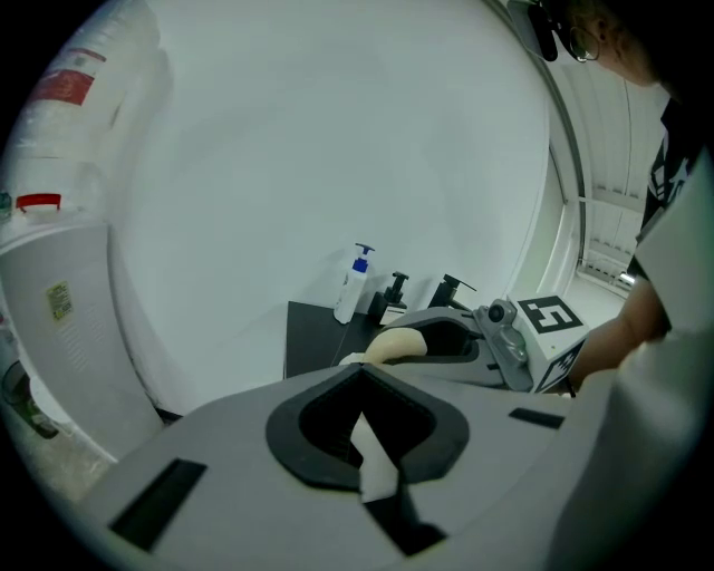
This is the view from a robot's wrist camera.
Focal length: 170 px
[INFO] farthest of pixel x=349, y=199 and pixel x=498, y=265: pixel x=498, y=265
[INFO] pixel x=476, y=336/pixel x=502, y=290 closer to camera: pixel x=476, y=336
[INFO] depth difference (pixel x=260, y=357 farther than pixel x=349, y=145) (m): 0.104
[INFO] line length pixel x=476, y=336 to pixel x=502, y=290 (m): 0.835
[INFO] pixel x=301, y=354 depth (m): 0.238
